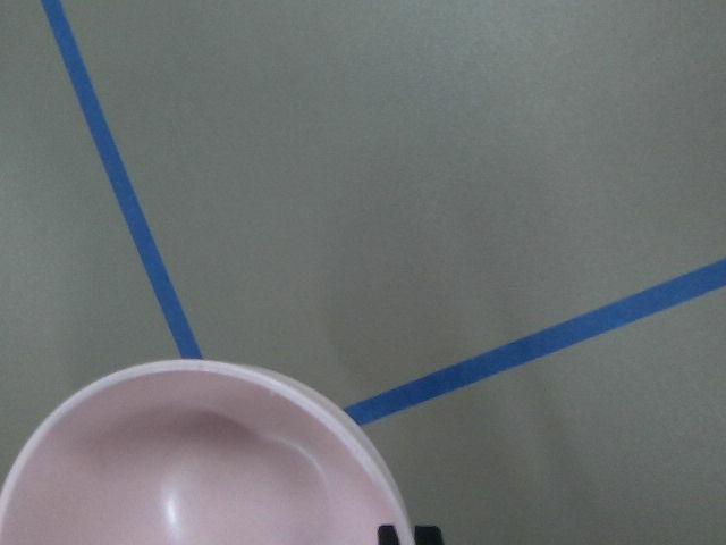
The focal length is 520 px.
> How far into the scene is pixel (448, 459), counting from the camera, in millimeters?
224 mm
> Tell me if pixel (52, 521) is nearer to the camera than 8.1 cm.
no
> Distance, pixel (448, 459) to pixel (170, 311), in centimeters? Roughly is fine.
15 cm
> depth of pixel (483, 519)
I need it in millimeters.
221 mm
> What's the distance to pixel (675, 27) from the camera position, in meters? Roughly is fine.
0.21 m
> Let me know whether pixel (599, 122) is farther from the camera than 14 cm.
yes
